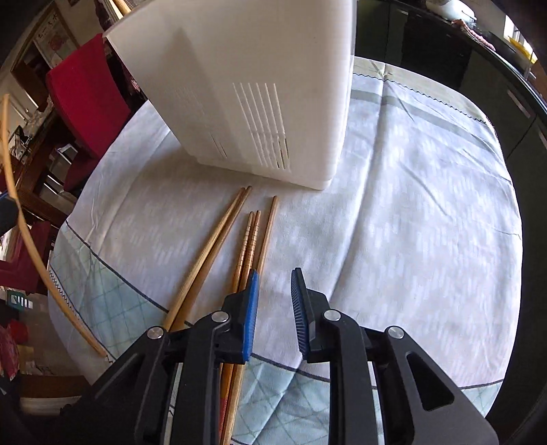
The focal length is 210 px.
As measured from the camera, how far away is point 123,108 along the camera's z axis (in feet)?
2.69

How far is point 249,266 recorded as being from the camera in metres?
0.15

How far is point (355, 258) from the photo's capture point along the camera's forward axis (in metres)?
0.14

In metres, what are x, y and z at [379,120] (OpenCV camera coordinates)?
(0.115, -0.112, 0.182)

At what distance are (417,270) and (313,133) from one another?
12.0 cm

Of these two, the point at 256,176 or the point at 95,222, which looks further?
the point at 95,222

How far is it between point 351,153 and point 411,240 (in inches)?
3.58

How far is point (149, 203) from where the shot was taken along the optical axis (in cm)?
19.0

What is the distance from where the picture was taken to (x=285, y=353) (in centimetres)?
12.2

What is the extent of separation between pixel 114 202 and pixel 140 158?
6.6cm

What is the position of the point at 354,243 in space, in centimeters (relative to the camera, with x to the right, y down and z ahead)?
(5.9, 1.3, 14.2)

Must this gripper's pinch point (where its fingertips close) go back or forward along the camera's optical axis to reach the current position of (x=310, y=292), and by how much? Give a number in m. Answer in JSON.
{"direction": "back", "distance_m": 0.033}

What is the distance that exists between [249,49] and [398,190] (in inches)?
5.92

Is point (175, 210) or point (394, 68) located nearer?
point (175, 210)

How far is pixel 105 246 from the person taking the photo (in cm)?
18.2

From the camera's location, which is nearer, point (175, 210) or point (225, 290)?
point (225, 290)

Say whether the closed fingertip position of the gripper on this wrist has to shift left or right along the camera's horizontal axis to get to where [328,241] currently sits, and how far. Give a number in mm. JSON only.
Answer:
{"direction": "right", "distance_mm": 39}

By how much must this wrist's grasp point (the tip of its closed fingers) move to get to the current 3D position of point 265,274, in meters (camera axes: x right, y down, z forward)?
(-0.006, -0.003, 0.016)

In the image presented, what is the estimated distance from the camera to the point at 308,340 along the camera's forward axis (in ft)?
0.23

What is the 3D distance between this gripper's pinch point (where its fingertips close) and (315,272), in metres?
0.03

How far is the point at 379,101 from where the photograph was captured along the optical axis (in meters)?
0.19

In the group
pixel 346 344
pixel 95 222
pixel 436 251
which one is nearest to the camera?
pixel 346 344

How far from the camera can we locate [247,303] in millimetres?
90

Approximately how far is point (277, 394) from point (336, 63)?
0.615 ft

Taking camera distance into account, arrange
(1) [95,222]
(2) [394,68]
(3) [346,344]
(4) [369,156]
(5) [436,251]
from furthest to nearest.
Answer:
1. (2) [394,68]
2. (1) [95,222]
3. (4) [369,156]
4. (5) [436,251]
5. (3) [346,344]

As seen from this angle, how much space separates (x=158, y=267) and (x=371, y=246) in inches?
6.80

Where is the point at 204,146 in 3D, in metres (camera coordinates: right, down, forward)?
(-0.054, -0.065, 0.156)
